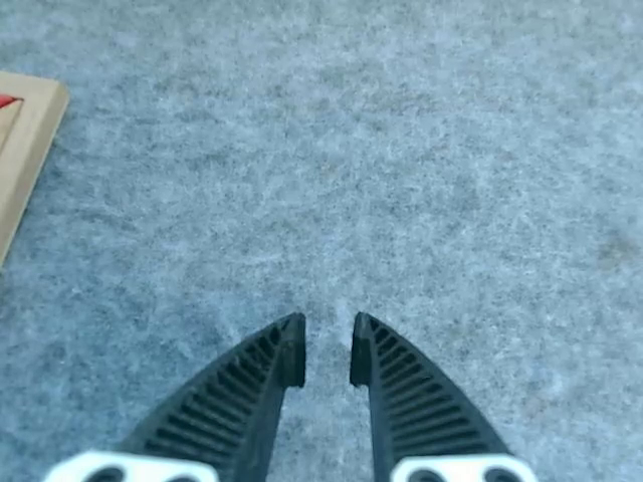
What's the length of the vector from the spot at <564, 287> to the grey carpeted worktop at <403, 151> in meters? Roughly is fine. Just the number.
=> 0.08
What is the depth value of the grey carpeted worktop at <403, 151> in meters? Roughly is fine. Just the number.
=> 0.18
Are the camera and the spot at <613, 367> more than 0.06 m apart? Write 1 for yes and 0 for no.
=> 1
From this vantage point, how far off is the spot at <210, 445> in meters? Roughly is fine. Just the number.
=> 0.08
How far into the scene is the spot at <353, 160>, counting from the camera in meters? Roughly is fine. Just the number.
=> 0.18
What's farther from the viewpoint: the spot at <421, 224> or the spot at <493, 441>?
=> spot at <421, 224>
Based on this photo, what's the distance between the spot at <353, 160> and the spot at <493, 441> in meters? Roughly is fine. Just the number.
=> 0.12
